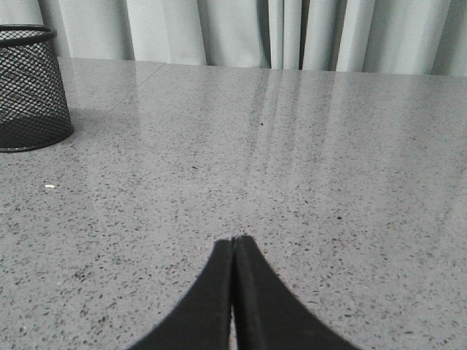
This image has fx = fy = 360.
how to center the jaws on the bucket near 29,87? left or right, up or down, how much
Round it.
Answer:
left by 17 cm, then up by 3 cm
Where does the crumb near 49,186 sit laterally compared with the fingertips? Round it.
Answer:
left by 14 cm
The crumb near 49,186: how far in front of the fingers, along the direction the hand points? Round it.
Answer:
16 cm
